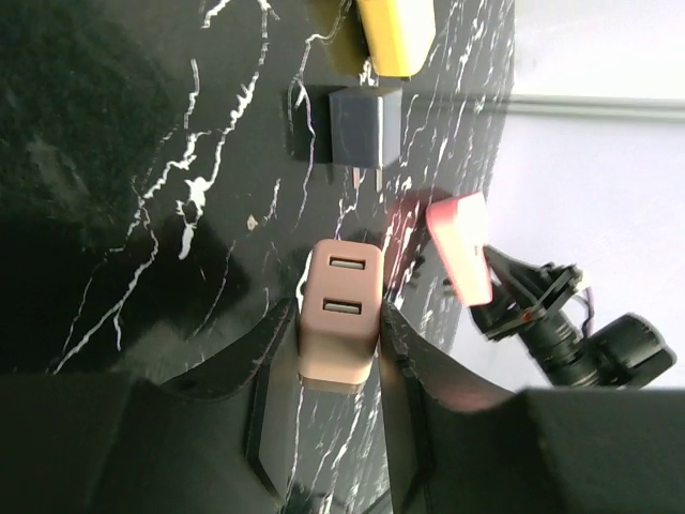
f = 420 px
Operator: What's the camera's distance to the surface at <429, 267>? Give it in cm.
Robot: Roughly 44.9 cm.
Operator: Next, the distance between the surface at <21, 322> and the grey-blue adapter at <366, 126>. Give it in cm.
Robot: Roughly 14.5 cm in a straight line.
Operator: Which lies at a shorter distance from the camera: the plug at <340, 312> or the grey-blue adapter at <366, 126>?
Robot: It's the plug.
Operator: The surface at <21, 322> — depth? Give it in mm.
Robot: It's 93 mm away.
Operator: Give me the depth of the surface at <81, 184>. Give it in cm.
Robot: Maybe 9.9 cm.
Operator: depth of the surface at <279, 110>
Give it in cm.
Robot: Around 16.2 cm.
